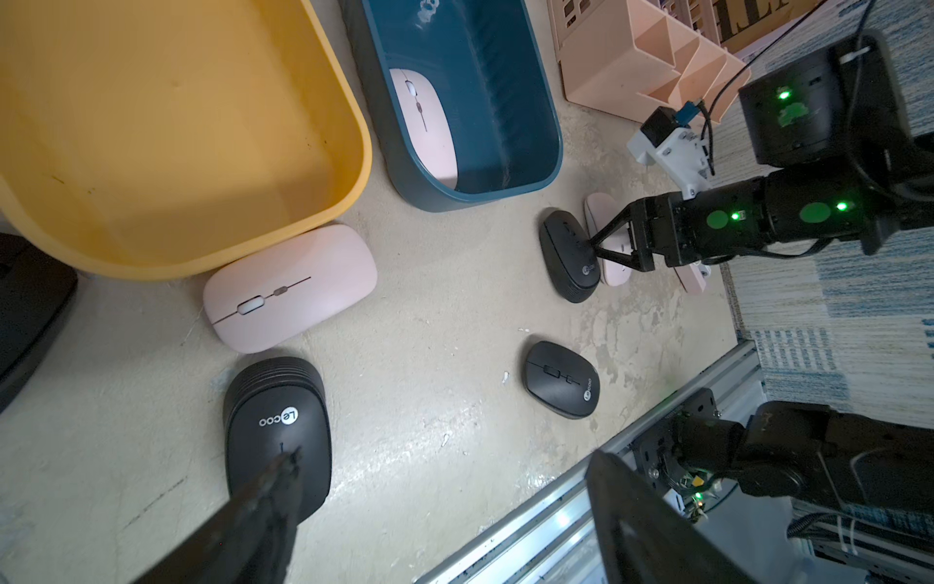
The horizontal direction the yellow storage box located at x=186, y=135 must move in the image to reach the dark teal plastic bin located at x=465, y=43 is right.
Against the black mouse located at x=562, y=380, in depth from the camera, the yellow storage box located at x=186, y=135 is closer.
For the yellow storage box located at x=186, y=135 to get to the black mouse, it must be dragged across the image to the right.
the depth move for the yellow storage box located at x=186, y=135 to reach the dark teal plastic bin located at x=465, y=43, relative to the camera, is farther
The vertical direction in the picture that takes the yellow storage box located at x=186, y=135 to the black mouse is down.
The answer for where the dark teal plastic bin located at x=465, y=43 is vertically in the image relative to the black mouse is up.
